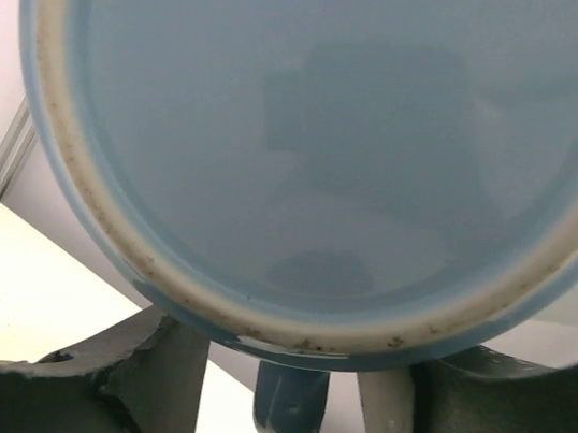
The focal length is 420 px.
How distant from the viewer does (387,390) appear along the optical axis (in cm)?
9.6

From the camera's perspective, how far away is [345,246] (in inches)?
2.57

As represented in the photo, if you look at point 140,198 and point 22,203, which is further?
point 22,203

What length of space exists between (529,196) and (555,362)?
63.5 cm

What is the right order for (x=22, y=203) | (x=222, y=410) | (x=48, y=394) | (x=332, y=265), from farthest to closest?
1. (x=22, y=203)
2. (x=222, y=410)
3. (x=332, y=265)
4. (x=48, y=394)

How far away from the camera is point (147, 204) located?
6.8 cm

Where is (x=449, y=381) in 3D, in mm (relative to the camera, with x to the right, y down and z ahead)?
(23, 24, 61)

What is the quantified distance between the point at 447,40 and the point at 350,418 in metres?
0.662

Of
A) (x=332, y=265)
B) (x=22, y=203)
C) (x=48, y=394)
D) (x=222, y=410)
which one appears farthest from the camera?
(x=22, y=203)

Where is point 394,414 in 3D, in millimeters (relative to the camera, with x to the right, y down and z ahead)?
(23, 42, 89)

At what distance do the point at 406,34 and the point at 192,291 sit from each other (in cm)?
5.0

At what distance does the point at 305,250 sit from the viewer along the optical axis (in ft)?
0.217

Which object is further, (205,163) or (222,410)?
(222,410)

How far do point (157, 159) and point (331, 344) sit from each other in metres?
0.040

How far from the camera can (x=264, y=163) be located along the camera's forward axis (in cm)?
6.3

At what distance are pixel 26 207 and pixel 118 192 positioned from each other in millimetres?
734

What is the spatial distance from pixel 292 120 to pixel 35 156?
0.744 metres

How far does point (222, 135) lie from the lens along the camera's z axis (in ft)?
0.206

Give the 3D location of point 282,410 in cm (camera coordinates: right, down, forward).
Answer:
(-0.2, 4.1, 8.9)

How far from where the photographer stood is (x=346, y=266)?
6.6 centimetres

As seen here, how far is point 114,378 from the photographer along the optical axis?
0.062 metres

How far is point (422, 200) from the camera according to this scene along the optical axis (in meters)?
0.062

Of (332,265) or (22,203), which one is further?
(22,203)
